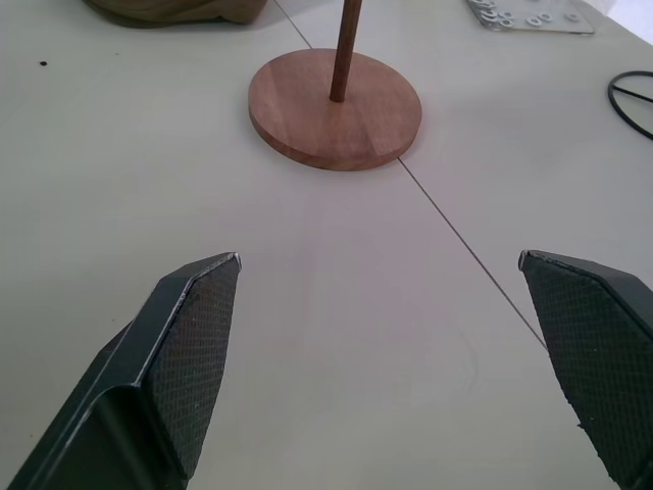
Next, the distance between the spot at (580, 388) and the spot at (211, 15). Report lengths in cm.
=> 41.3 cm
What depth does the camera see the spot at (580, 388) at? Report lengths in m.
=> 0.078 m
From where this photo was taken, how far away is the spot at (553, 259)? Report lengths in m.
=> 0.090 m
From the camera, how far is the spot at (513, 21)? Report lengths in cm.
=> 48.5 cm
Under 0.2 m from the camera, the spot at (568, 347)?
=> yes
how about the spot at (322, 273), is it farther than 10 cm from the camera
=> yes
